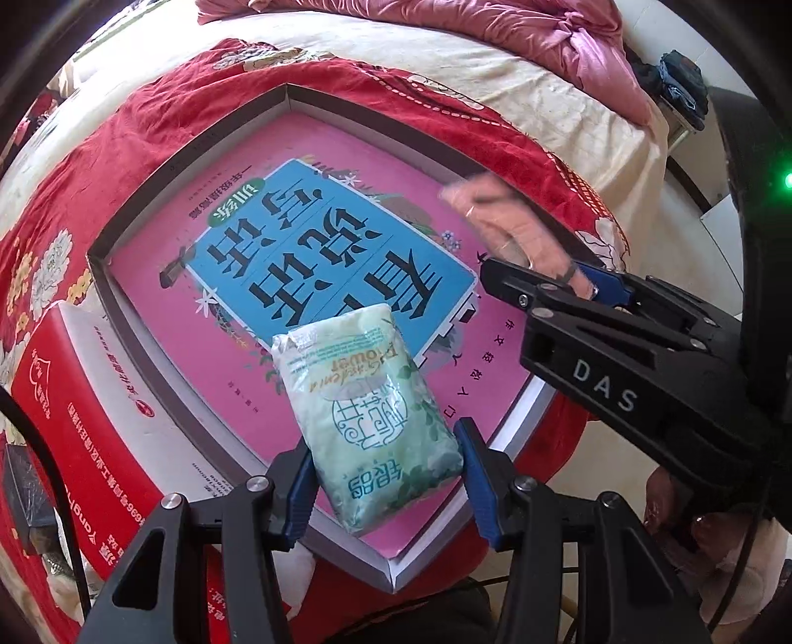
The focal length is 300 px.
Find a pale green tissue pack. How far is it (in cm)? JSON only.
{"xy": [369, 416], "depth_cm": 9.5}
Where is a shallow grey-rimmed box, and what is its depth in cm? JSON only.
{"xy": [183, 159], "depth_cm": 16.7}
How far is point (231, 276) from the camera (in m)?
0.168
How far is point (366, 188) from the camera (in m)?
0.191
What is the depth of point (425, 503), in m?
0.144
